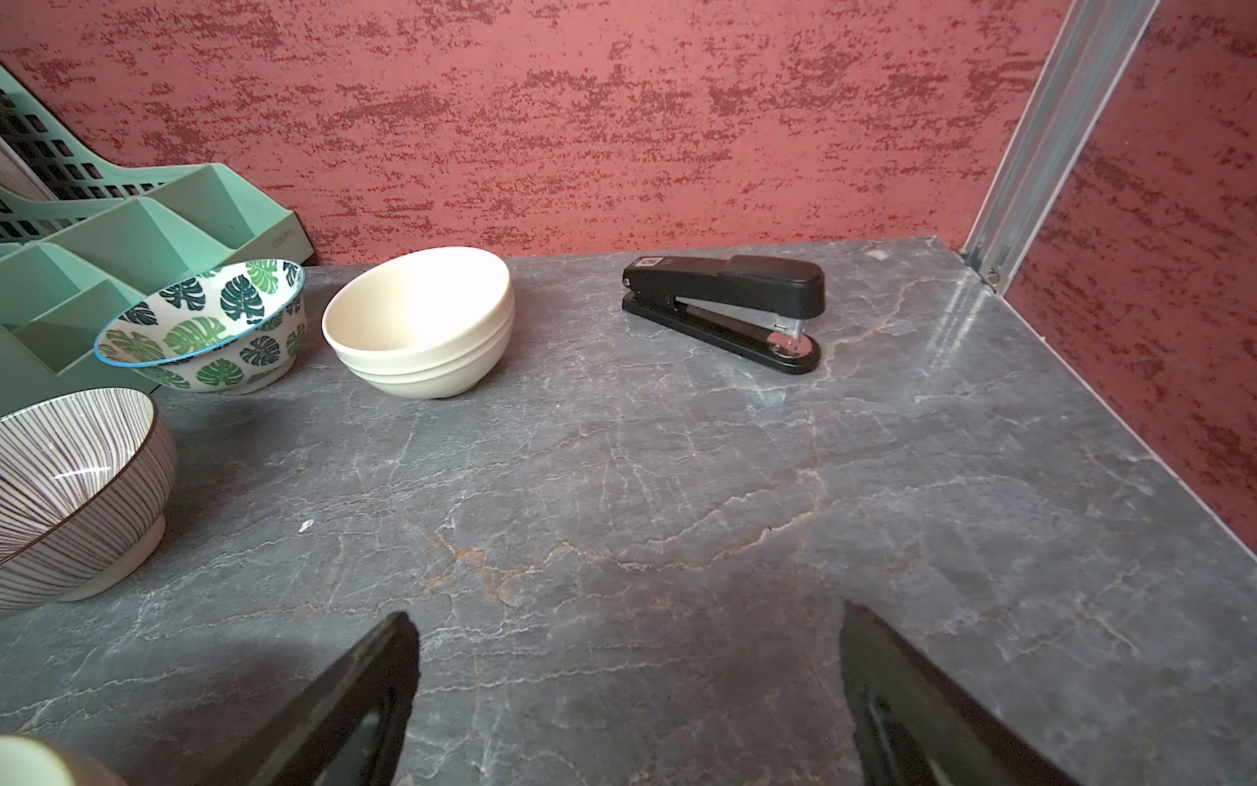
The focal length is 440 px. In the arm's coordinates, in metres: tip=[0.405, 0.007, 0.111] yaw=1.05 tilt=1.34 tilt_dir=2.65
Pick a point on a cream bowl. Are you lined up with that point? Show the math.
Cream bowl: at (425, 306)
Where the gripper would land if lowered straight down: (645, 762)
Gap right in the picture ≈ -0.151 m
Gap up in the picture ≈ 0.239 m
Picture right, in the arm's axes = (cos(yaw), sin(yaw)) = (cos(1.05), sin(1.05)) = (0.498, 0.867)
Picture up, in the arm's axes = (-sin(yaw), cos(yaw)) = (-0.867, 0.498)
Move = gap right × picture right + gap up × picture up = -0.151 × (0.498, 0.867) + 0.239 × (-0.867, 0.498) = (-0.282, -0.012) m
New position = tip + move = (0.405, 0.007) + (-0.282, -0.012) = (0.123, -0.005) m
Distance to move = √((-0.282)² + (-0.012)²) = 0.282 m
Lined up (within 0.02 m)? 0.282 ≥ 0.02, so no
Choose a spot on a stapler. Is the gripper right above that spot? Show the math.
Stapler: at (678, 287)
Where the gripper would land if lowered straight down: (645, 762)
Gap right in the picture ≈ 0.034 m
Gap up in the picture ≈ 0.244 m
Picture right, in the arm's axes = (cos(yaw), sin(yaw)) = (cos(1.05), sin(1.05)) = (0.498, 0.867)
Picture up, in the arm's axes = (-sin(yaw), cos(yaw)) = (-0.867, 0.498)
Move = gap right × picture right + gap up × picture up = 0.034 × (0.498, 0.867) + 0.244 × (-0.867, 0.498) = (-0.195, 0.151) m
New position = tip + move = (0.405, 0.007) + (-0.195, 0.151) = (0.210, 0.158) m
Distance to move = √((-0.195)² + 0.151²) = 0.247 m
Lined up (within 0.02 m)? 0.247 ≥ 0.02, so no
